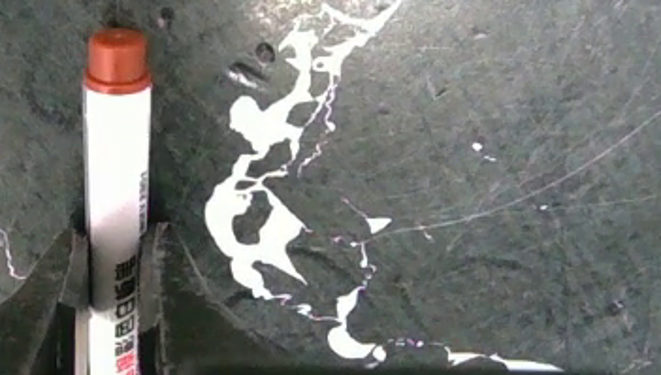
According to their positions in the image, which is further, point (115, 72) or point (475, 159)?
point (475, 159)

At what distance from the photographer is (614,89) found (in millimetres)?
150

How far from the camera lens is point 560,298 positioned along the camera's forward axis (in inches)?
6.78

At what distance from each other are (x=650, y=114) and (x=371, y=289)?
57 mm

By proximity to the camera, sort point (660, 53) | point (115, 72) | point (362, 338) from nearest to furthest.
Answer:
point (115, 72), point (660, 53), point (362, 338)

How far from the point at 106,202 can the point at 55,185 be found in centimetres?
1.3

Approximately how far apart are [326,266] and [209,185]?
0.094 ft

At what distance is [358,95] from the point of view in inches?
5.55

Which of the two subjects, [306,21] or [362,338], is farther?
[362,338]

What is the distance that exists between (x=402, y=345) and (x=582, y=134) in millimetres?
54

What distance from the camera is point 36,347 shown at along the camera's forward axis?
85 mm

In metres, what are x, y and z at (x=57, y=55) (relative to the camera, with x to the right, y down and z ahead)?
(-0.044, -0.021, 0.127)

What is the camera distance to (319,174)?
147 mm

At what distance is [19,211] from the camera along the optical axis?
14.0 cm

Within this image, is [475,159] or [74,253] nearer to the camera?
[74,253]

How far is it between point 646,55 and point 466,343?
0.065m

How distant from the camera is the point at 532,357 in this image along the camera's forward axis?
17.9cm

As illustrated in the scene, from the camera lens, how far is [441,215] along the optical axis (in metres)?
0.157

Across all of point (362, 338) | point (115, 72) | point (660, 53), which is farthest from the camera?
point (362, 338)

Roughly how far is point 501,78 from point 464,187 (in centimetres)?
2.1

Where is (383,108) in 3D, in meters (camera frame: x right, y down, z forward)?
(0.008, -0.014, 0.143)

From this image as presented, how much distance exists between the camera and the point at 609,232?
16.6 cm

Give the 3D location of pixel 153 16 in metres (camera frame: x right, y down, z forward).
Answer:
(-0.028, -0.027, 0.127)
